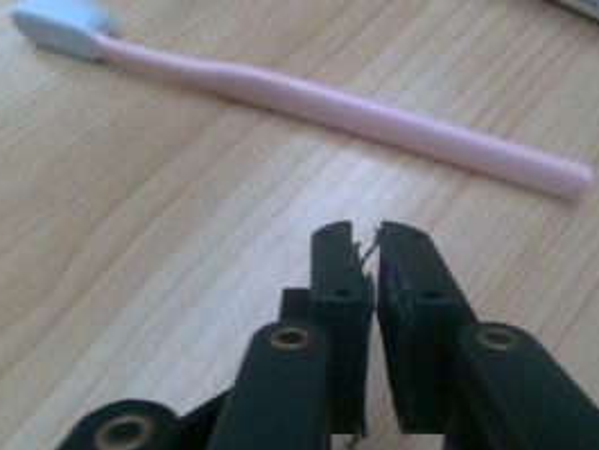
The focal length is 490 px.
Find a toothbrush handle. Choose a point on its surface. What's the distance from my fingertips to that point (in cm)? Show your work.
Where the fingertips would meet: at (378, 280), depth ≈ 11.2 cm
Toothbrush handle: at (258, 87), depth ≈ 15.5 cm
Ahead = object depth − fingertip depth = 15.5 − 11.2 = 4.3 cm
Right of the fingertips ≈ -3.4 cm
Down from the fingertips ≈ -6.0 cm
Distance = √(ahead² + right² + down²) = √(4.3² + (-3.4)² + (-6.0)²) = 8.1 cm
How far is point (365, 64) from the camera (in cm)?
16.8
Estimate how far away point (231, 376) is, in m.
0.129
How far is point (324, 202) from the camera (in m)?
0.149
